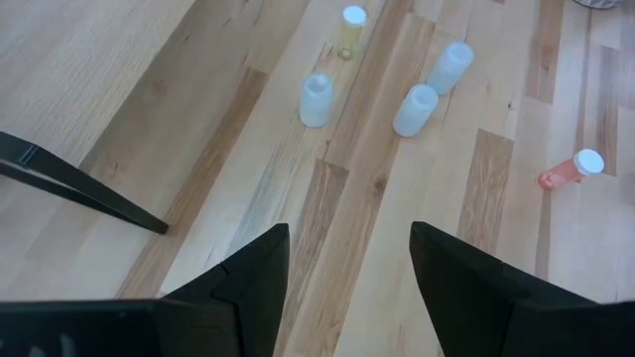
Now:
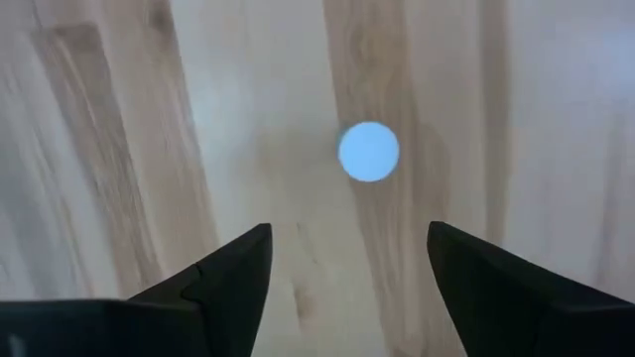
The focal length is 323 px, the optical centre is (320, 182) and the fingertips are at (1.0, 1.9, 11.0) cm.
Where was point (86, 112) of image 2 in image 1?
[318, 202]
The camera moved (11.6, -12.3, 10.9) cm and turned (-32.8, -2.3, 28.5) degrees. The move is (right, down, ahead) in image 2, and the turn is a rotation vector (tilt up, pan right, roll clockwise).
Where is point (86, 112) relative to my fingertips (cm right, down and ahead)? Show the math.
Same point in image 1: (318, 202)
Lens distortion: small
With the camera's turn undone = (318, 202) rotated by (32.8, 2.3, -28.5) degrees = (292, 5)
Parallax in x = 292 - 86 = 206 px
Pixels from centre = 292 - 320 = -28 px
Depth = (focal length × move right - pixels from centre × move ahead) / parallax = (323 × 11.6 - (-28) × 10.9) / 206 = (3746.8 - (-305.2)) / 206 = 4052 / 206 = 19.7 cm
Right of the camera ≈ -14.5 cm
Down from the camera ≈ -4.3 cm
Offset = (right, down, depth) - fingertips = (-14.5, -4.3, 19.7) - (1.0, 1.9, 11.0) = (-15.5, -6.2, 8.7) cm
If I closed now, would that point be between the fingertips? no
